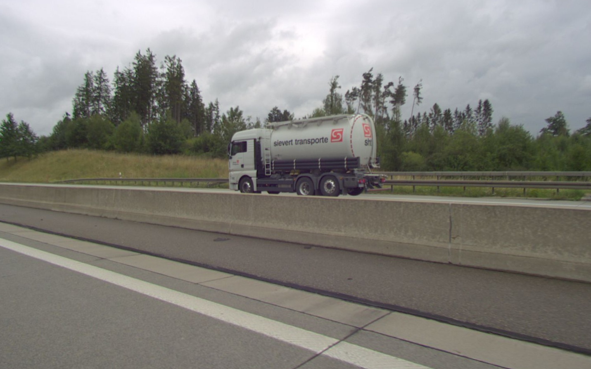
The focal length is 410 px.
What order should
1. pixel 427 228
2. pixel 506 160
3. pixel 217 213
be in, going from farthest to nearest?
pixel 506 160 → pixel 217 213 → pixel 427 228

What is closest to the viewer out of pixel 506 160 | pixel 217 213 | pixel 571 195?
pixel 217 213

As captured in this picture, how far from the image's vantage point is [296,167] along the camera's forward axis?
2069 centimetres

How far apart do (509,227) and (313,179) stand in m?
14.0

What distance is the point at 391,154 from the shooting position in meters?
16.9

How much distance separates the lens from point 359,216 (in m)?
7.30

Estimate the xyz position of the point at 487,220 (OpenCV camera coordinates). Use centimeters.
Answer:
(274, 50, 603)

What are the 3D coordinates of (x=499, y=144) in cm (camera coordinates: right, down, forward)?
(2122, -405, 4366)

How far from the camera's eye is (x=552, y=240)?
5561 mm

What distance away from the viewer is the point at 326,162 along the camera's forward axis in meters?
18.8

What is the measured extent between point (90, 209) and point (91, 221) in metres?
1.34

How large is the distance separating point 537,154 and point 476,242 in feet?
138

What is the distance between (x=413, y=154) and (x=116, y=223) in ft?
39.6

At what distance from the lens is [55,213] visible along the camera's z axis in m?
14.6

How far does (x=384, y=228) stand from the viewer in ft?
23.0

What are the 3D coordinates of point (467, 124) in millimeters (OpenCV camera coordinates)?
(16727, -5700, 40641)

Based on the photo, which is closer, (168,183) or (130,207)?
(130,207)

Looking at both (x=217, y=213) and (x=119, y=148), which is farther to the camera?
(x=119, y=148)

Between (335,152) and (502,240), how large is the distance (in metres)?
12.8

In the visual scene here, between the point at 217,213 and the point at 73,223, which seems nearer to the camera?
the point at 217,213

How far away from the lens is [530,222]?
18.8 feet

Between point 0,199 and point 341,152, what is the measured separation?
16.4 meters

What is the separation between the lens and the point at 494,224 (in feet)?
19.6
